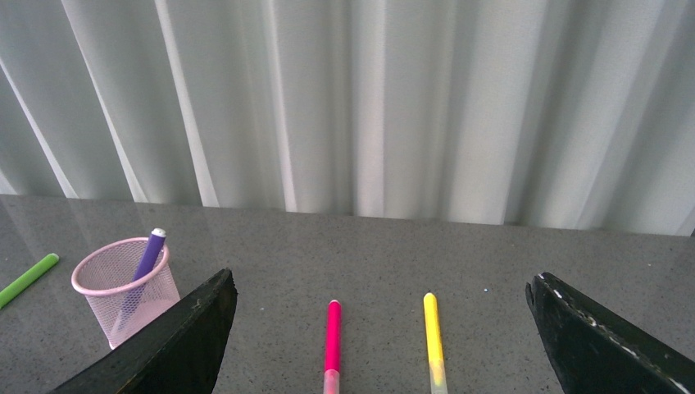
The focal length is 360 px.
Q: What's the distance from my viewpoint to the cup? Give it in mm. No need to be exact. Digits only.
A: 349
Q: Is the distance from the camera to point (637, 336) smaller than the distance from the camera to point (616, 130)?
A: yes
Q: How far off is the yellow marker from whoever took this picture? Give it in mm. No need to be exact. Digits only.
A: 388
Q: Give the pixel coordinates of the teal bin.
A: not in this picture
